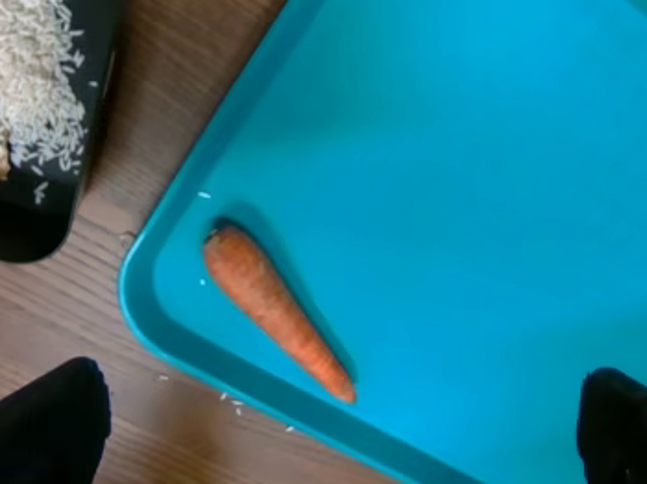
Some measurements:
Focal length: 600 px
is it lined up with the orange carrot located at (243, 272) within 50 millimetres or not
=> no
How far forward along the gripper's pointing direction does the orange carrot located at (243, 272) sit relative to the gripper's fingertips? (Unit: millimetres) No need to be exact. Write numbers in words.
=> one hundred seventy-three millimetres
